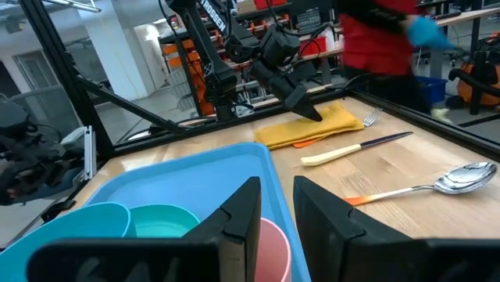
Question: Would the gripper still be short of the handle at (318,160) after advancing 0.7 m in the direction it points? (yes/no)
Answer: No.

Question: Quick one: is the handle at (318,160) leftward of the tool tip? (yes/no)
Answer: No.

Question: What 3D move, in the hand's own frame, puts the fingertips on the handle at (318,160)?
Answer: 0.102 m right; 0.121 m down; 0.290 m forward.

